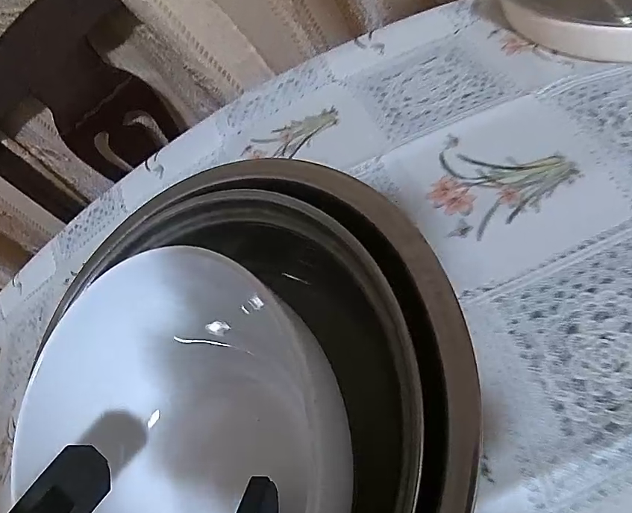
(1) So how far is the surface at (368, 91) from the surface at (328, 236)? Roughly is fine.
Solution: 23 centimeters.
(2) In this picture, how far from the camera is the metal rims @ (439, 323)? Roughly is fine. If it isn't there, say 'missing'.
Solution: 9 centimeters.
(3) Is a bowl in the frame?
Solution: Yes.
